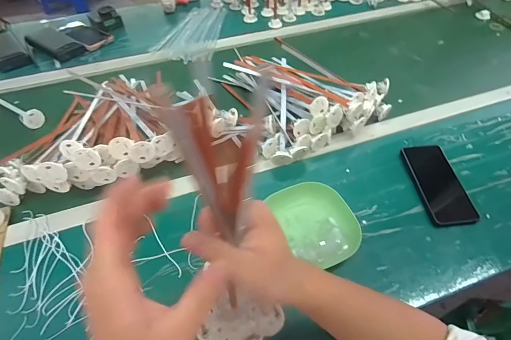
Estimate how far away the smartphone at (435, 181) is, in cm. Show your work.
Edge pixels: (414, 146), (460, 225)
Physical size across the line of sight ≈ 15.7 cm
Apparent size = √((460 − 414)² + (225 − 146)²) = 91 px
Focal length ≈ 310 px
Depth = focal length × physical size ÷ apparent size = 310 × 15.7 ÷ 91 = 53.5 cm
